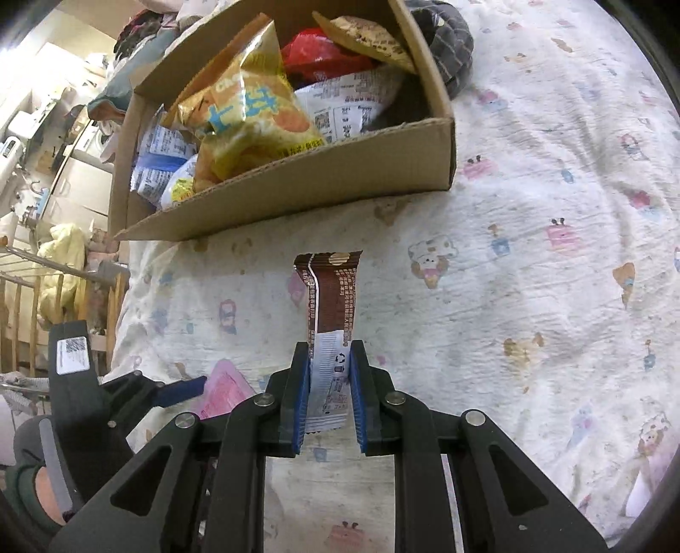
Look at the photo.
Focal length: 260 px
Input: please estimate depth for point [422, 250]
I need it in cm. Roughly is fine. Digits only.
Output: 14
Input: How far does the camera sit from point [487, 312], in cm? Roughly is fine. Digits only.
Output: 12
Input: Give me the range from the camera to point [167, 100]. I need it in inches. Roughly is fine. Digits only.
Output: 8
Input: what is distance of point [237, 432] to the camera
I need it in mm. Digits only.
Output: 62
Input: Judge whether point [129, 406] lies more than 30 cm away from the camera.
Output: No.
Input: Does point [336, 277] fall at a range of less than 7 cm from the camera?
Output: No.
